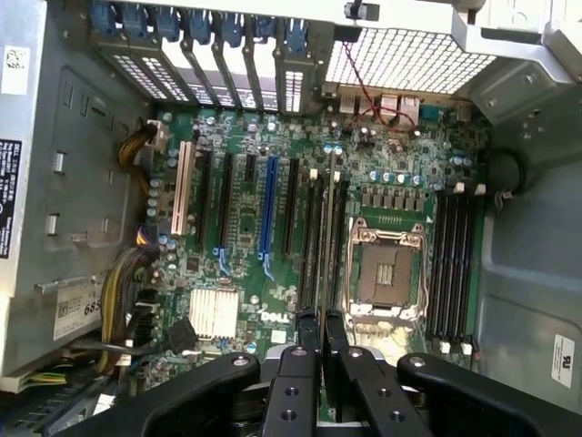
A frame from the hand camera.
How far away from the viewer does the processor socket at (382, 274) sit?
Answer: Somewhere near 33.7 cm.
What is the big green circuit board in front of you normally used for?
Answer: It is a motherboard, used to connect a computer's parts so they can work together.
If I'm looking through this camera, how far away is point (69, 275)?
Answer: The depth is 24.0 cm.
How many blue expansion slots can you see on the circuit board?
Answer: Just one.
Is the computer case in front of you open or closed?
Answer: The computer case is open, with its insides exposed.
